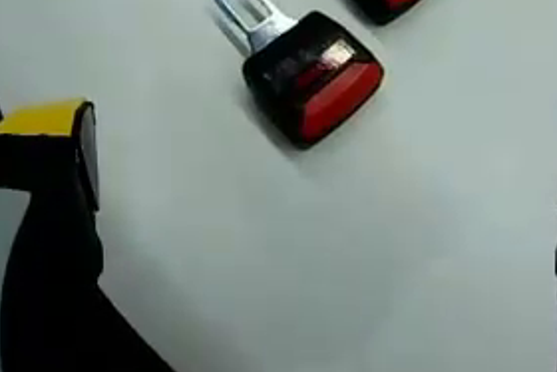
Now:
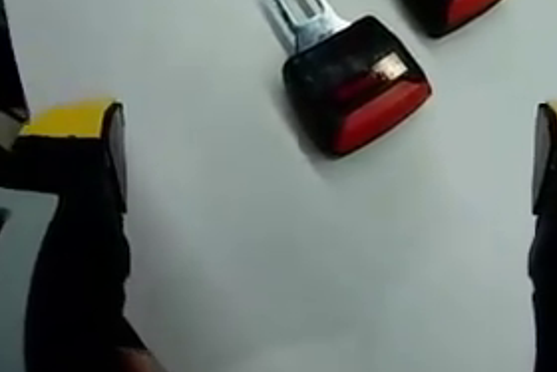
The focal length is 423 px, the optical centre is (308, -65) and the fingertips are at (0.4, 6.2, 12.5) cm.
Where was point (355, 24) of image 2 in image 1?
[302, 21]
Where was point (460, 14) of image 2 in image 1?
out of view
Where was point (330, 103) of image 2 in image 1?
[290, 94]
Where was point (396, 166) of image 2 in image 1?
[362, 147]
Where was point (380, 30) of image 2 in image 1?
[327, 22]
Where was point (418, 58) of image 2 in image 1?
[367, 44]
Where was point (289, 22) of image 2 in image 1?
[242, 29]
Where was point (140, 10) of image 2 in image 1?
[103, 38]
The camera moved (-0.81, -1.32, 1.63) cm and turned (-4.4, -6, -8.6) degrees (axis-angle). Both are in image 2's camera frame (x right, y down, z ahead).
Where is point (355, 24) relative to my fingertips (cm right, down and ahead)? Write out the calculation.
Same point in image 1: (302, 21)
Lens distortion: small
Without the rotation = (302, 21) rotated by (4.4, 6, 8.6) degrees = (336, -11)
Shift in y = -11 - 24 = -35 px
Pixels from centre = -11 - (-65) = 54 px
Depth = (focal length × move down - pixels from centre × move ahead) / shift = (423 × (-1.32) - 54 × 1.63) / (-35) = (-558.36 - 88.02) / (-35) = -646.38 / (-35) = 18.5 cm
Right of the camera = (x - centre x) × depth / focal length = (355 - 308) × 18.5 / 423 = 2.1 cm
Down from the camera = (y - centre y) × depth / focal length = (24 - (-65)) × 18.5 / 423 = 3.9 cm
From the fingertips = (right, down, depth) - fingertips = (2.1, 3.9, 18.5) - (0.4, 6.2, 12.5) = (1.7, -2.3, 6.0) cm
Between the fingers? no
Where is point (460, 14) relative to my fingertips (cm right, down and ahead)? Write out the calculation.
Same point in image 1: out of view, so can't triangulate
Estimated depth ≈ 18.9 cm
Right of the camera ≈ 7.2 cm
Down from the camera ≈ 3.8 cm
From the fingertips = (right, down, depth) - fingertips = (7.2, 3.8, 18.9) - (0.4, 6.2, 12.5) = (6.8, -2.4, 6.4) cm
Between the fingers? no
